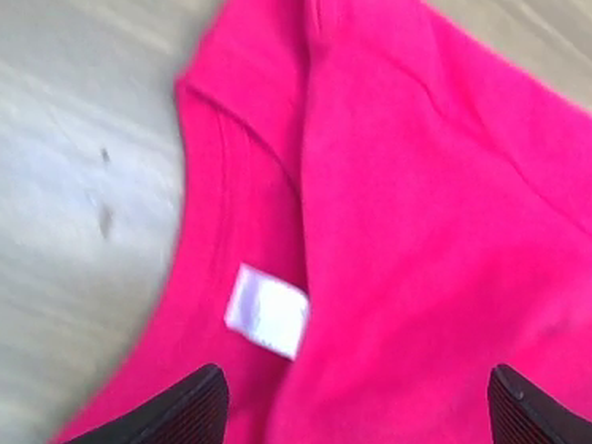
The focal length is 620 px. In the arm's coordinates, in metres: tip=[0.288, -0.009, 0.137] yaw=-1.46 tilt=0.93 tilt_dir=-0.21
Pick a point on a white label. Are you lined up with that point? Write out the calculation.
White label: at (269, 310)
Where the gripper would land if it went straight down: (260, 337)
Error right in the image ≈ 0.003 m
Error up in the image ≈ 0.012 m
Image right, in the arm's axes = (cos(yaw), sin(yaw)) = (cos(-1.46), sin(-1.46)) = (0.111, -0.994)
Image up, in the arm's axes = (-sin(yaw), cos(yaw)) = (0.994, 0.111)
Move = error right × image right + error up × image up = 0.003 × (0.111, -0.994) + 0.012 × (0.994, 0.111) = (0.012, -0.002) m
Target = tip + move = (0.288, -0.009) + (0.012, -0.002) = (0.300, -0.011) m
Length of the move = √(0.012² + (-0.002)²) = 0.012 m
Lined up (within 0.02 m)? 0.012 < 0.02, so yes
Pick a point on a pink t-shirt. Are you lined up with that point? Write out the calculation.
Pink t-shirt: at (462, 222)
Where the gripper would land if it went straight down: (260, 337)
Error right in the image ≈ 0.102 m
Error up in the image ≈ 0.051 m
Image right, in the arm's axes = (cos(yaw), sin(yaw)) = (cos(-1.46), sin(-1.46)) = (0.111, -0.994)
Image up, in the arm's axes = (-sin(yaw), cos(yaw)) = (0.994, 0.111)
Move = error right × image right + error up × image up = 0.102 × (0.111, -0.994) + 0.051 × (0.994, 0.111) = (0.062, -0.096) m
Target = tip + move = (0.288, -0.009) + (0.062, -0.096) = (0.350, -0.105) m
Length of the move = √(0.062² + (-0.096)²) = 0.114 m
Lined up (within 0.02 m)? 0.114 ≥ 0.02, so no
